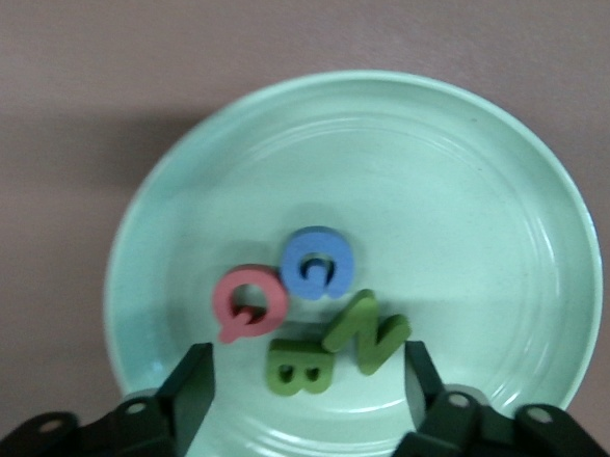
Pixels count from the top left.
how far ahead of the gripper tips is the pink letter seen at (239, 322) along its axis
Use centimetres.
1.2 centimetres
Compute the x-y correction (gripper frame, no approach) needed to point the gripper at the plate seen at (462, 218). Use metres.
0.066 metres right and 0.054 metres up
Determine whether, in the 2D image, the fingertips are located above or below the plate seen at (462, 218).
below
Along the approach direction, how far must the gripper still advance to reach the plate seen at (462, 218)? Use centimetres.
1.6 centimetres
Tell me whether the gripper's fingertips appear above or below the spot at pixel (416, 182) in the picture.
below
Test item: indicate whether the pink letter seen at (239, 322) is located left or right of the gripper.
left
